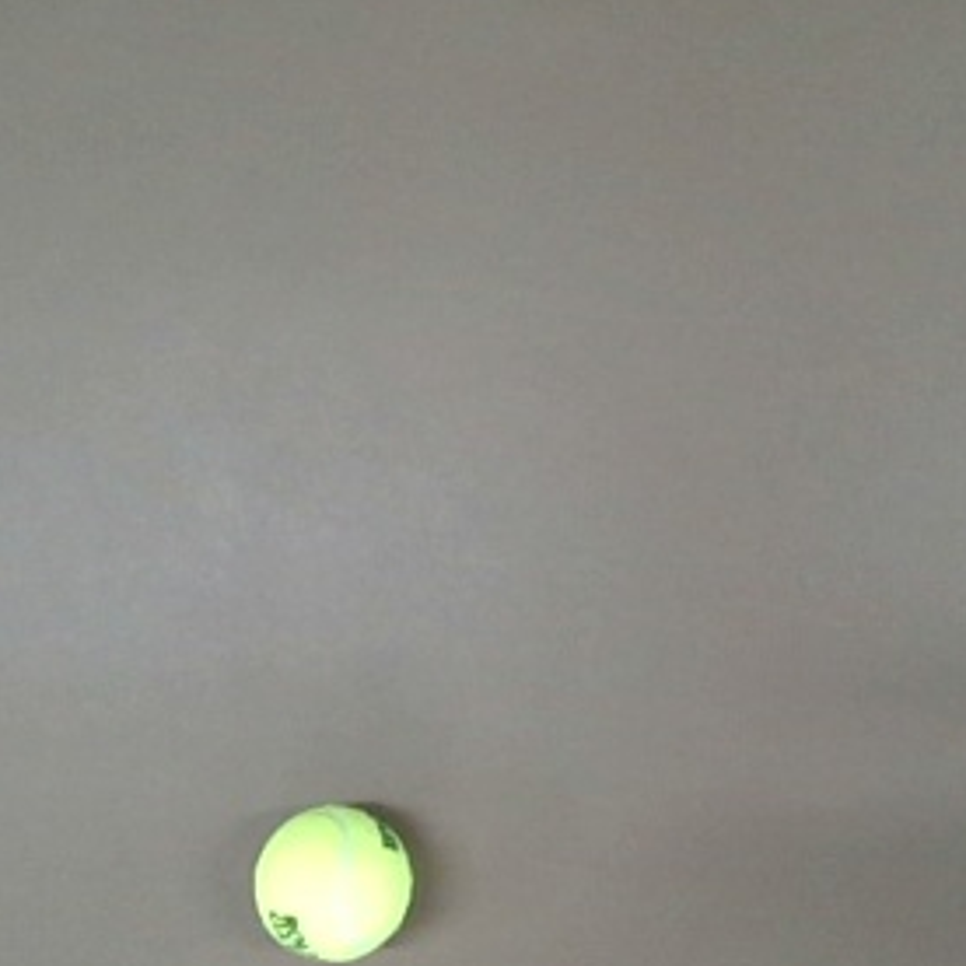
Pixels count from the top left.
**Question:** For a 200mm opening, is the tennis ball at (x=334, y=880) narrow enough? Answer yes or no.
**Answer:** Yes

